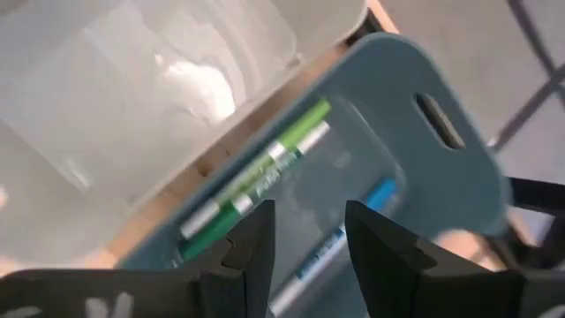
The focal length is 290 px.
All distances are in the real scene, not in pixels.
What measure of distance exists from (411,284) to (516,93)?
165.6cm

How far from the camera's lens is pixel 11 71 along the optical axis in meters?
0.162

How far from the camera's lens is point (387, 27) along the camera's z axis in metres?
0.221

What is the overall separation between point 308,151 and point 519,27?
1614 millimetres

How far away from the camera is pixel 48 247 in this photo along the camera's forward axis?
0.174 metres

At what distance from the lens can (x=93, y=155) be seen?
0.175 m

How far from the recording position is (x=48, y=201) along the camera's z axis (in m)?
0.172

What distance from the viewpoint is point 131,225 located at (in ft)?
0.614

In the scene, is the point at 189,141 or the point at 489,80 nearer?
the point at 189,141

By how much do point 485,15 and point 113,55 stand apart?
5.047ft

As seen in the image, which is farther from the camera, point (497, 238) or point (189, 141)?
point (497, 238)

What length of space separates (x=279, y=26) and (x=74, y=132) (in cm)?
14.8

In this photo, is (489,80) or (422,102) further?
(489,80)

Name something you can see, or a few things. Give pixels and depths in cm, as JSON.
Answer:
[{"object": "green marker", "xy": [257, 186], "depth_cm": 19.8}, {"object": "teal bin", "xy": [415, 159], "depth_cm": 20.8}]

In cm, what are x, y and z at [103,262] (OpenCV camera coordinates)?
(-11.6, 6.5, 18.3)

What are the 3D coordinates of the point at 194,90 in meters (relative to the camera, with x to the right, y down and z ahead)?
(-0.059, -0.047, 0.190)

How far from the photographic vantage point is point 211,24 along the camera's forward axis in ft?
0.625

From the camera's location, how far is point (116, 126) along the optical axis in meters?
0.178
